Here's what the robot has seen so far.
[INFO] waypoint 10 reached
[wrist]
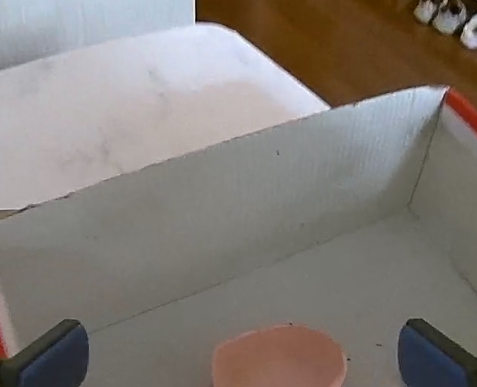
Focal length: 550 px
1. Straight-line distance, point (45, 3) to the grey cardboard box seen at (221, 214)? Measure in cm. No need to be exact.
102 cm
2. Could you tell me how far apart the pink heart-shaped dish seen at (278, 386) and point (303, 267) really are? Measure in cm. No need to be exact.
9 cm
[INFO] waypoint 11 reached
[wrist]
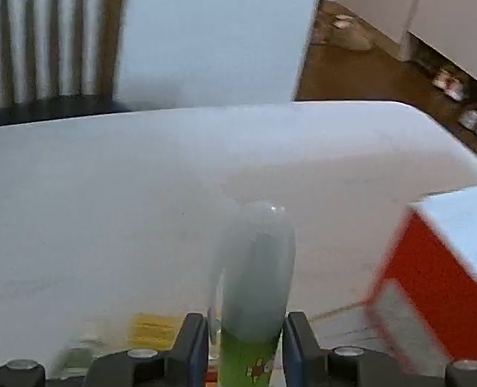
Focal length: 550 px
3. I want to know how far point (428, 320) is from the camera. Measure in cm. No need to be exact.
36 cm
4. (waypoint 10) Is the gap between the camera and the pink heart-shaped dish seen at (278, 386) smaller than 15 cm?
No
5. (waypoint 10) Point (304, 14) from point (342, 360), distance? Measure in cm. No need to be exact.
198 cm
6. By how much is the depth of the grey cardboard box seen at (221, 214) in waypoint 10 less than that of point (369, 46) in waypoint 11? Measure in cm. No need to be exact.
251 cm
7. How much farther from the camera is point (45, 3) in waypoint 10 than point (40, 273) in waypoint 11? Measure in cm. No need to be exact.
72 cm
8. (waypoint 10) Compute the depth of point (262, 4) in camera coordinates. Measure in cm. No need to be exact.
213 cm
